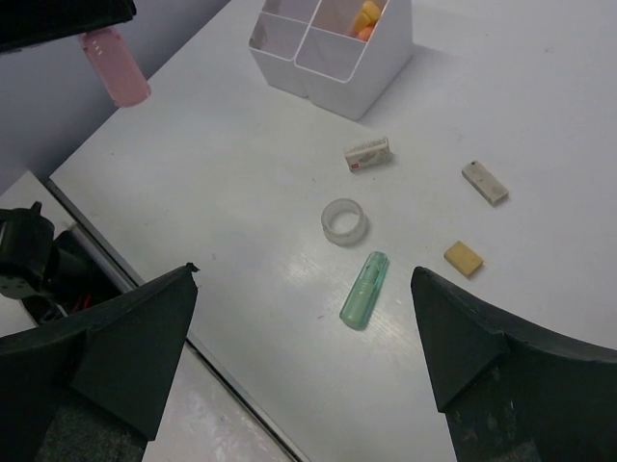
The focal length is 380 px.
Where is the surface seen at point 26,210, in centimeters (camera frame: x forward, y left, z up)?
(42.5, 33.0, 2.0)

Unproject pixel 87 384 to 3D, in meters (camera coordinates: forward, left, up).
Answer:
(0.081, 0.050, -0.034)

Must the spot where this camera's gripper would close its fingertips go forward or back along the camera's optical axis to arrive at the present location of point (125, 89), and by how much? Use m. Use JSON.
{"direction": "forward", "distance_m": 0.105}

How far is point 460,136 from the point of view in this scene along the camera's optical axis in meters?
0.455

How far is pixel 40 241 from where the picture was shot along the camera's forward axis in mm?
420

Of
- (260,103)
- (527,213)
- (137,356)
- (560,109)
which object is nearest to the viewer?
(137,356)

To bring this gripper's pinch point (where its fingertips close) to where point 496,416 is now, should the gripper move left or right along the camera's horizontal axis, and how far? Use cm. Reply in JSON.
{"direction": "right", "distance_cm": 4.3}

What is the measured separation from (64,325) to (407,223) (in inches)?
14.71

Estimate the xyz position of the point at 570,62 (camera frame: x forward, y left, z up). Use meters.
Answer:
(0.458, -0.310, 0.204)

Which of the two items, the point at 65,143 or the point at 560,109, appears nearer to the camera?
the point at 560,109

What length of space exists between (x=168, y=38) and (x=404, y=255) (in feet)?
2.106

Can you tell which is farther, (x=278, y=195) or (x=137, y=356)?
(x=278, y=195)

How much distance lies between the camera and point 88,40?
0.763 ft

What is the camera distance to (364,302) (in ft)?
1.266

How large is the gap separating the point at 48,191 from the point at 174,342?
64.0 cm

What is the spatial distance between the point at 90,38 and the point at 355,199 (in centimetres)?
30.4

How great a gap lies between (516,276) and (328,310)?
0.191 meters

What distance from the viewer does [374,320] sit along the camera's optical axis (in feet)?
1.268

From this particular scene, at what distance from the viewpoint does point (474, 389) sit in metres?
0.090

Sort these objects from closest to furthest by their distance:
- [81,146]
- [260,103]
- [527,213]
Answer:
[527,213] → [260,103] → [81,146]

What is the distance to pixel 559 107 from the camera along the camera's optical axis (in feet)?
1.428

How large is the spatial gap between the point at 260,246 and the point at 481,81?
13.85 inches

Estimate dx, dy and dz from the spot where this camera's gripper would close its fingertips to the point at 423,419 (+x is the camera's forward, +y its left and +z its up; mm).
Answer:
(186, -101, -152)

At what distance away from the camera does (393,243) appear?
41.8 cm

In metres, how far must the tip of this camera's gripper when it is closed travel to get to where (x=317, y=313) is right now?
0.268

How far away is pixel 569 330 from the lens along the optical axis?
33.4 centimetres

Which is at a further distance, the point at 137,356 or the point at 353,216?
the point at 353,216
